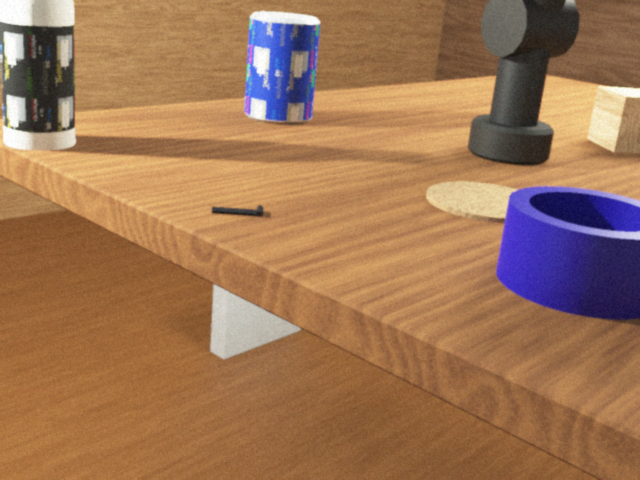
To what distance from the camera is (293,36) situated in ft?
2.746

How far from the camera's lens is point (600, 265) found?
44.8cm

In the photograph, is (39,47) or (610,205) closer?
(610,205)

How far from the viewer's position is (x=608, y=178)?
77.5 cm

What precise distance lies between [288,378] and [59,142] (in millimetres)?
1445

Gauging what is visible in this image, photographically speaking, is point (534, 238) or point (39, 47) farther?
point (39, 47)

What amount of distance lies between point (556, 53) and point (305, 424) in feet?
4.166

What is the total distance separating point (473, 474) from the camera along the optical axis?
5.743 feet

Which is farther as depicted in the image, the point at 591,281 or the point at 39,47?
the point at 39,47

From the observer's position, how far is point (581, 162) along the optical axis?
82.9cm

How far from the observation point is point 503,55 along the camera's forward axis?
77.1cm

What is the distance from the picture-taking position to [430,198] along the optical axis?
64.4 centimetres

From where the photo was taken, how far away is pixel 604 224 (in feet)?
1.726

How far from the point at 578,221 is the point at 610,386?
171 mm

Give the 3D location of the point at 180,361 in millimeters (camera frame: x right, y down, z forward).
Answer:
(-357, 311, 2099)

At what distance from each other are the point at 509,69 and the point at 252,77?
10.44 inches

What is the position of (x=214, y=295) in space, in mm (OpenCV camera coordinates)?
(-270, 142, 2099)
